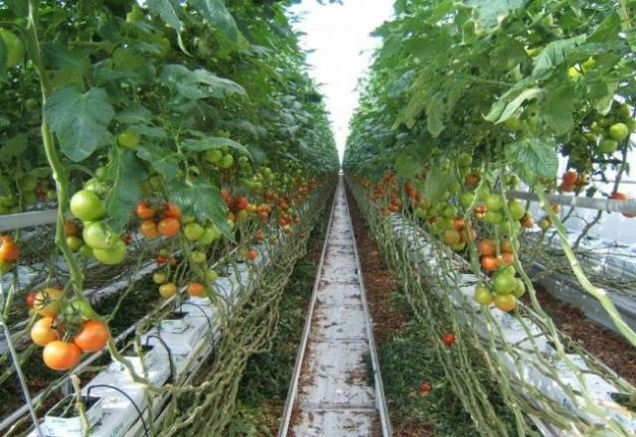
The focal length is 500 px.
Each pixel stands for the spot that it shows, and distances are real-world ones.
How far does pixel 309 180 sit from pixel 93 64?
27.3ft

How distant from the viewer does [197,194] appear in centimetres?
116

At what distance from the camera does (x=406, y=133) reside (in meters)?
2.52

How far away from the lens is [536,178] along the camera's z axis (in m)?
1.21

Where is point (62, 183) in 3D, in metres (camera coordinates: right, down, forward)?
(-0.51, -0.07, 1.00)

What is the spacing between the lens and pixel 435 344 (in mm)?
3213

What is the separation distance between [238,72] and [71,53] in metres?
0.89

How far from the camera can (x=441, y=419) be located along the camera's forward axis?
3127mm

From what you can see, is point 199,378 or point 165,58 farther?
point 199,378

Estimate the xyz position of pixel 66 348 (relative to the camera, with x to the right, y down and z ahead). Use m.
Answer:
(-0.51, 0.26, 1.02)

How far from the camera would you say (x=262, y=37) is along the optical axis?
6.20 ft

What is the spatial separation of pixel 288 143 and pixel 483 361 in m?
2.40

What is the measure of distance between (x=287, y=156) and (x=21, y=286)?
97.4 inches

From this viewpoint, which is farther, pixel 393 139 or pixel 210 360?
pixel 210 360

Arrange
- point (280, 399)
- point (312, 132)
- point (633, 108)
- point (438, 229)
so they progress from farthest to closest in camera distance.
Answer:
point (312, 132) > point (280, 399) > point (438, 229) > point (633, 108)

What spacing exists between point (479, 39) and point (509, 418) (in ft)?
8.22

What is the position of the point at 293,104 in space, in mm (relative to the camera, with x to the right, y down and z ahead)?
(-186, -869, 3844)

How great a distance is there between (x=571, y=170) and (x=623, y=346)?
227 cm

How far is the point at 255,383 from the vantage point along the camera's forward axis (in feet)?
11.9

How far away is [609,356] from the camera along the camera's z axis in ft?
12.8

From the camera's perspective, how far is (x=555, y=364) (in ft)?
8.19

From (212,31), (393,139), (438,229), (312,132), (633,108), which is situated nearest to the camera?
(212,31)

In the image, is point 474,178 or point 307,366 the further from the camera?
point 307,366
